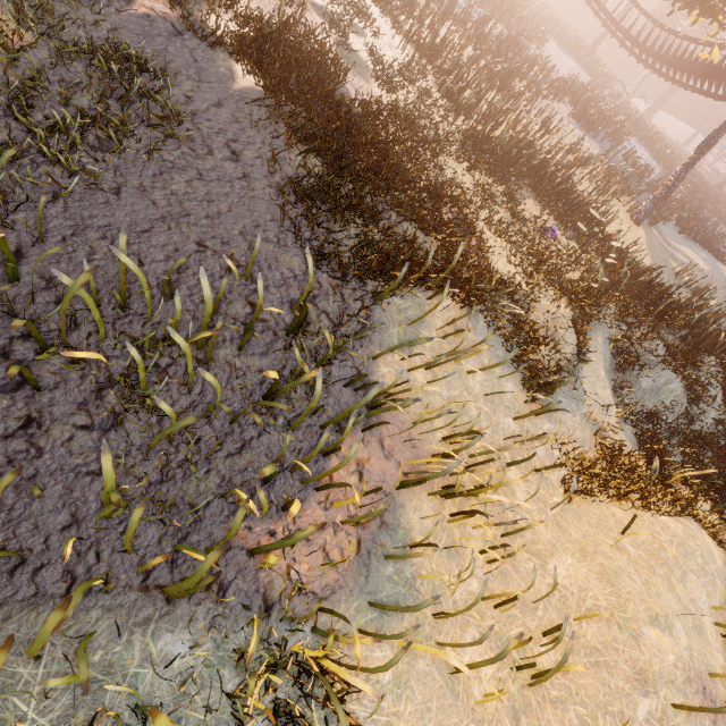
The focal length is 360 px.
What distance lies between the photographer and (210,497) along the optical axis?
3.39m

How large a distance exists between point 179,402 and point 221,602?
2025mm

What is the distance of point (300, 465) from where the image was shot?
370 centimetres

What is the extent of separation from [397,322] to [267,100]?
5796 mm

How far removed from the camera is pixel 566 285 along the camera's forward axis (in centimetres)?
1064

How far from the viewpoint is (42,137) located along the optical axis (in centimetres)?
454

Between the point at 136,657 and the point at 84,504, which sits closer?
the point at 136,657

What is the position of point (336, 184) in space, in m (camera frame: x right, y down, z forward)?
(-0.52, -3.48, 7.07)

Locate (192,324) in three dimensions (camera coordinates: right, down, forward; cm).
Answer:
(-213, -47, 452)

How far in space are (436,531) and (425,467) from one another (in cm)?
97

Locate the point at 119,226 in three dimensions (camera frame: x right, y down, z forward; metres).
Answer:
(-3.14, -1.77, 4.69)

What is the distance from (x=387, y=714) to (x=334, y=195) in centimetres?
772

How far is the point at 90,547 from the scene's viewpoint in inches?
120

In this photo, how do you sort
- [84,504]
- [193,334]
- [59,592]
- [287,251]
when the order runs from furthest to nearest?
1. [287,251]
2. [193,334]
3. [84,504]
4. [59,592]

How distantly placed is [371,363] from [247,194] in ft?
11.7

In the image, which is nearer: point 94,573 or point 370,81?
point 94,573

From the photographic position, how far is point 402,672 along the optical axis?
4203 mm

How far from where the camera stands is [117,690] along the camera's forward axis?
8.25 feet

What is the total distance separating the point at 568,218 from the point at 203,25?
1411 centimetres

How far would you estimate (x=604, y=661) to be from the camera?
5.38 m

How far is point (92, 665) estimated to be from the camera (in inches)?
108

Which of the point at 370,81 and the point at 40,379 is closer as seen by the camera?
the point at 40,379

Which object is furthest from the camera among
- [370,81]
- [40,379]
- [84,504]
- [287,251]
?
[370,81]
